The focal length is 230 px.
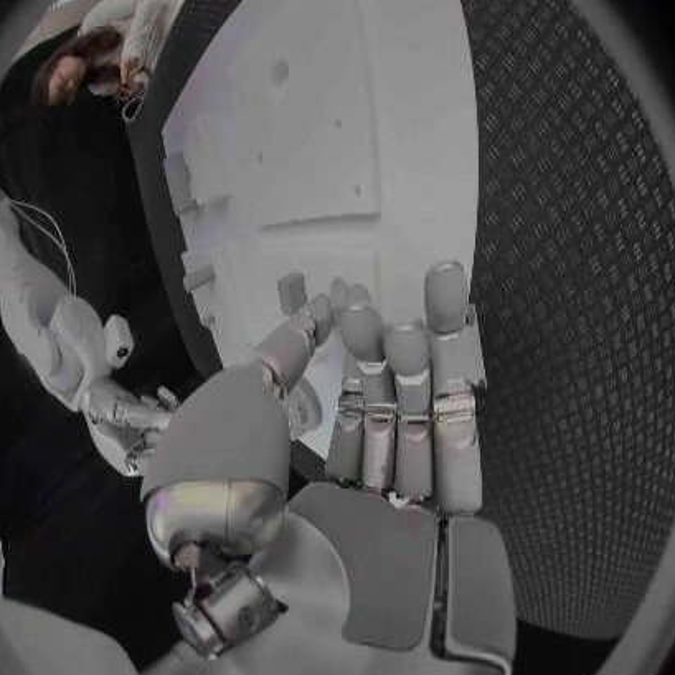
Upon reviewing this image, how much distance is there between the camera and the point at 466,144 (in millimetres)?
80

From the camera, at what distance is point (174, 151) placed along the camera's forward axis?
8.69 inches

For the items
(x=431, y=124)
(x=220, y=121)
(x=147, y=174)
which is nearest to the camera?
(x=431, y=124)

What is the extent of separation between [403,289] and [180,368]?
1.368 meters

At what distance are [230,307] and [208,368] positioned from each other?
379 millimetres

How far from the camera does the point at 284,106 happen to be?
0.374 feet

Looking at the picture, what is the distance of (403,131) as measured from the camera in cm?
9.3

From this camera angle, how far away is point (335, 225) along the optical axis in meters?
0.138

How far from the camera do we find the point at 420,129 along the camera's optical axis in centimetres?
8.8

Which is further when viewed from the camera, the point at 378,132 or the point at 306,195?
the point at 306,195

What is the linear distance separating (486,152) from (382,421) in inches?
4.39

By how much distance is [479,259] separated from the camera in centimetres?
10.1

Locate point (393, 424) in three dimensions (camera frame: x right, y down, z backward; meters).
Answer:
(0.026, 0.031, -0.099)

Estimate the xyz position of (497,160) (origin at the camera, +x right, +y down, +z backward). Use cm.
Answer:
(7.3, -6.5, -7.8)

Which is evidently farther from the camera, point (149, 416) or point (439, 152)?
point (149, 416)

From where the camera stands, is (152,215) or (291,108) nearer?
(291,108)

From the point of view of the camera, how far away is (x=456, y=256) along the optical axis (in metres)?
0.104

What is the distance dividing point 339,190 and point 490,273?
3.44 inches

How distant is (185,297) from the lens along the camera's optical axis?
0.442 meters

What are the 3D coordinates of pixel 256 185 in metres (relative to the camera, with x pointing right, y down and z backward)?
(-0.060, -0.095, -0.155)

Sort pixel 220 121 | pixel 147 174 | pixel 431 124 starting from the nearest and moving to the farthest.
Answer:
pixel 431 124, pixel 220 121, pixel 147 174

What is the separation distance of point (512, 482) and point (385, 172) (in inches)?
7.32

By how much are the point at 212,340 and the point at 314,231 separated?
1.212 feet
